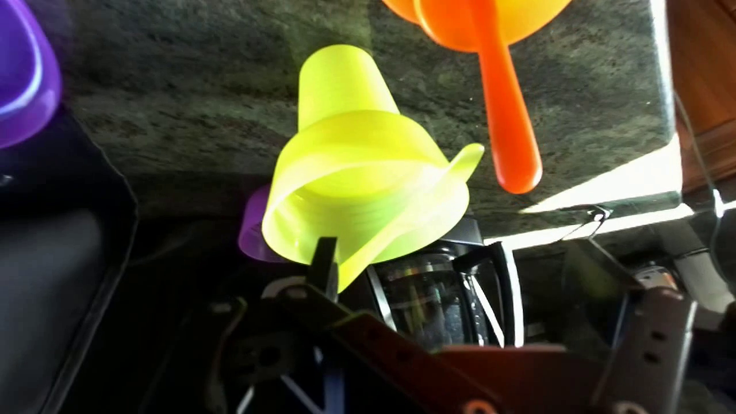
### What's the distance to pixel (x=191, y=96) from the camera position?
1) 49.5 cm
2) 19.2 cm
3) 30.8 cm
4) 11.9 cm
3) 30.8 cm

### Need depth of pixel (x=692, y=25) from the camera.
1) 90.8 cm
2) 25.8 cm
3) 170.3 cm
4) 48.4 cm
1) 90.8 cm

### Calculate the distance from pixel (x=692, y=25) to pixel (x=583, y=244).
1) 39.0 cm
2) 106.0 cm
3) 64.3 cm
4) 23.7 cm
2) 106.0 cm

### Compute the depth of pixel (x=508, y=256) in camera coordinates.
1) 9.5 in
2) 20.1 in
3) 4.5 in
2) 20.1 in

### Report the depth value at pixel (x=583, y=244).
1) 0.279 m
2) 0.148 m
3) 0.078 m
2) 0.148 m

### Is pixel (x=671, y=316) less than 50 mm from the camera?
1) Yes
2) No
2) No

